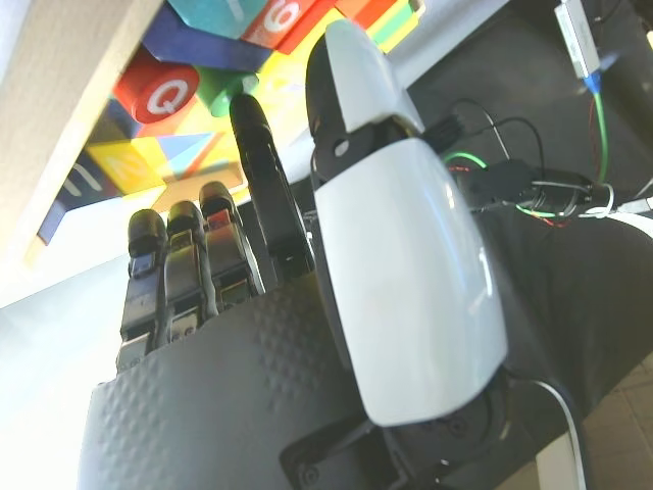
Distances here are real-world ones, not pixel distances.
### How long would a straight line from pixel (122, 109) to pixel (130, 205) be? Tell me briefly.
It comes to 1.8 inches.

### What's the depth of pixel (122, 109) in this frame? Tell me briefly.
Roughly 5.7 inches.

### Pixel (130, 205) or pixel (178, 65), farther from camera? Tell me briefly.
Pixel (130, 205) lies farther out.

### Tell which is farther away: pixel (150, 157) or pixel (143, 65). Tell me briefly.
Probably pixel (150, 157).

